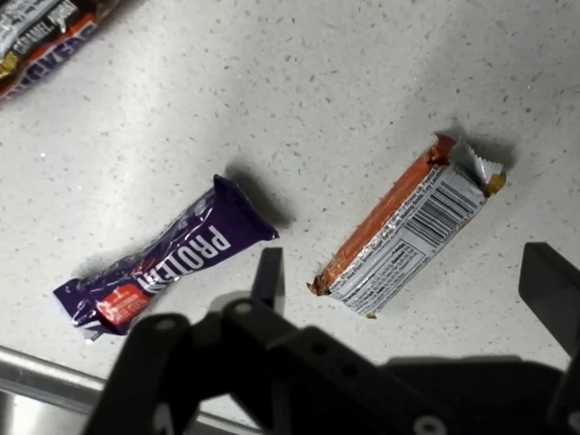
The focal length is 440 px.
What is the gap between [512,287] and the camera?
26.2 centimetres

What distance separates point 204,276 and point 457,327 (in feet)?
0.539

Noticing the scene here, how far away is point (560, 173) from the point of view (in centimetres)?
22.9

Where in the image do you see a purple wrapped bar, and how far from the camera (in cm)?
(171, 260), 24.6 cm

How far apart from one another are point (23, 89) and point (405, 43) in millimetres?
198

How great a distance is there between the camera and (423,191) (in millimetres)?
217

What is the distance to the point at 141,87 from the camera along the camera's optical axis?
0.768 feet

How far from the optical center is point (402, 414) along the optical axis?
7.2cm

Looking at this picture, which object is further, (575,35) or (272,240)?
(272,240)

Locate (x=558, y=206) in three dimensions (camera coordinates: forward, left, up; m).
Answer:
(0.237, -0.149, 0.006)

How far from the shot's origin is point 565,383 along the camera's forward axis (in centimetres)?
7.7

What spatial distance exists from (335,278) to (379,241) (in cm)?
3.5

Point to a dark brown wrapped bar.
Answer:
[20,54]

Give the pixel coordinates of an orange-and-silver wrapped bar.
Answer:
[407,229]

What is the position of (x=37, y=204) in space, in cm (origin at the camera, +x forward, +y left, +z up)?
(27.1, 14.8, 0.8)

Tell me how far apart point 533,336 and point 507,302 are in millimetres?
33

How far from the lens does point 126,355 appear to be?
10.0 cm

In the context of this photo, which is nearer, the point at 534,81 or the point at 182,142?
the point at 534,81

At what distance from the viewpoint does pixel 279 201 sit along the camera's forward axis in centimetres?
25.4

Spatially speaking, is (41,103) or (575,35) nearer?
(575,35)
